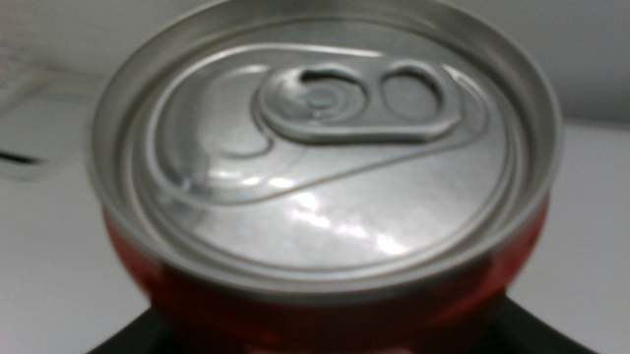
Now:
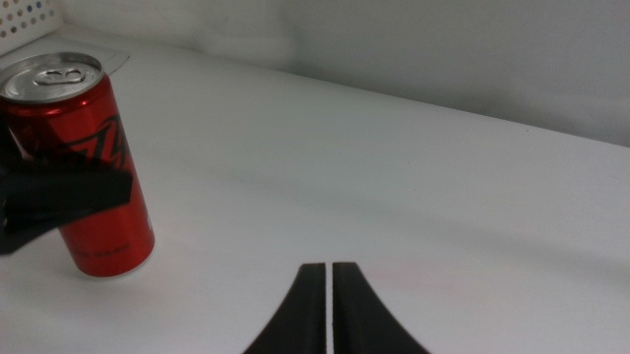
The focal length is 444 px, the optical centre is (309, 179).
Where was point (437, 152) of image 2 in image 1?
[570, 209]
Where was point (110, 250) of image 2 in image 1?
out of view
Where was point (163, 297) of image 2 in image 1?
out of view
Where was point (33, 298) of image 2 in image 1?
out of view
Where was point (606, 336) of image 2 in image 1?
out of view
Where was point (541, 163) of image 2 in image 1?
out of view
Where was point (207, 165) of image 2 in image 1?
hidden
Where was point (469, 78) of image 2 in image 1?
[597, 71]
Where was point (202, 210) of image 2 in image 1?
out of view
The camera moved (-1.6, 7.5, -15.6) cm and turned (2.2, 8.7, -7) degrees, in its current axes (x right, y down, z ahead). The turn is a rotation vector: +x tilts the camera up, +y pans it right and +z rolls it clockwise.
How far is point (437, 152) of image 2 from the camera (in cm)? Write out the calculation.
In image 1: (570, 209)
Lens distortion: small
With the camera's turn undone = (570, 209) rotated by (-2.2, -8.7, 7) degrees = (481, 249)
Parallax in y = 249 - 152 = 97 px
Pixels from centre = 249 - 179 = 70 px
Depth = (focal length * move down - pixels from centre * move ahead) / parallax = (444 * 7.5 - 70 * (-15.6)) / 97 = (3330 - (-1092)) / 97 = 4422 / 97 = 45.6 cm
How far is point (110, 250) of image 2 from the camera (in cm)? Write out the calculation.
In image 1: out of view, so can't triangulate
Depth by eye ~ 30.2 cm
